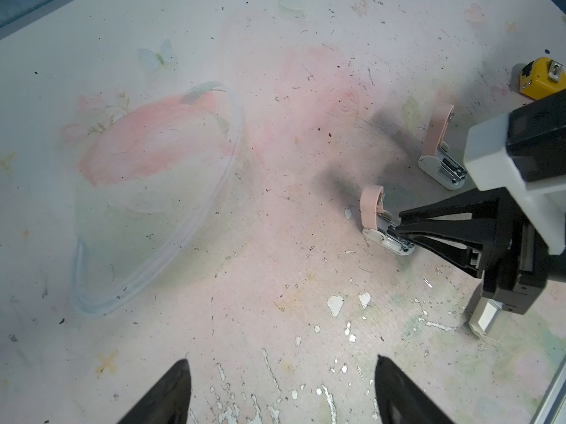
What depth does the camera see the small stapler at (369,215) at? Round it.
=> Depth: 26 centimetres.
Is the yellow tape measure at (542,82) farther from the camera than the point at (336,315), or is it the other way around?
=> The yellow tape measure at (542,82) sits farther back.
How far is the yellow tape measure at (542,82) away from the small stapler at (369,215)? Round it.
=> Just about 33 centimetres.
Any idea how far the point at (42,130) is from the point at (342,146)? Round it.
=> 34 centimetres
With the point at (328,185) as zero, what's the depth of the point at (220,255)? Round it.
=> My estimate is -4 centimetres.
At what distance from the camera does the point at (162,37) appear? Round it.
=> It's 31 centimetres away.
